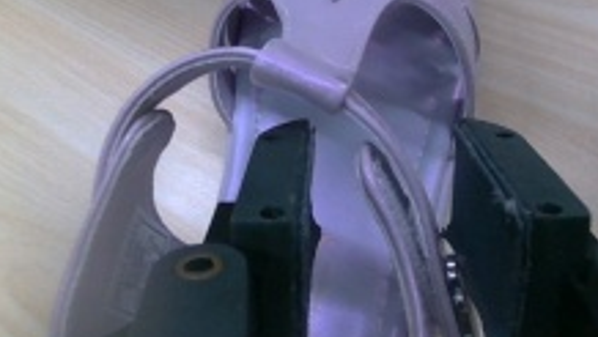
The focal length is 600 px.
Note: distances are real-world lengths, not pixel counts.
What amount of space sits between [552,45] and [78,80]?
148 millimetres

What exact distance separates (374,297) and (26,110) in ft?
0.417

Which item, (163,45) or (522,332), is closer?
(522,332)

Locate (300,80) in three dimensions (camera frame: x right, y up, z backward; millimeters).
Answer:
(0, 14, -96)

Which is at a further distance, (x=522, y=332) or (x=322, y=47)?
(x=322, y=47)

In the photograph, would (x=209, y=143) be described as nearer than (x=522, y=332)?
No

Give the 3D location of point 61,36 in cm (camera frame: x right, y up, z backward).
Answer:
(-7.9, 4.4, -20.1)

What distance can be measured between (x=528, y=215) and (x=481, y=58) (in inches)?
4.56

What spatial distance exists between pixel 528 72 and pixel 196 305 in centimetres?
14.1

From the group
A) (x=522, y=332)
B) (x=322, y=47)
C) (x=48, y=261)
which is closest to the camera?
(x=522, y=332)

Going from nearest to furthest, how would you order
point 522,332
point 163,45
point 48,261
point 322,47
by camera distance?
point 522,332
point 322,47
point 48,261
point 163,45

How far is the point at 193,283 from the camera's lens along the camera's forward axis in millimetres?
67

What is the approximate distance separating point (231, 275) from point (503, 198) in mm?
36

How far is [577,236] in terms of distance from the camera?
0.070 metres

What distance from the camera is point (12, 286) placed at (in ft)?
0.508

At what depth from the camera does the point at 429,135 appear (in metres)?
0.138

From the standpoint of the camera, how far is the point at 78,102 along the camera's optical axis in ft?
0.605

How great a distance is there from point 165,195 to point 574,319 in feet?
0.378

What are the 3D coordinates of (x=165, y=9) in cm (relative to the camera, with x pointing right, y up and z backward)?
(-4.5, 5.4, -20.2)

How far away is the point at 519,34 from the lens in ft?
0.591

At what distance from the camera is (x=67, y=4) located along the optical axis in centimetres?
20.9

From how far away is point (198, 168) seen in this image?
0.167 m

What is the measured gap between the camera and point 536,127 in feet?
0.530
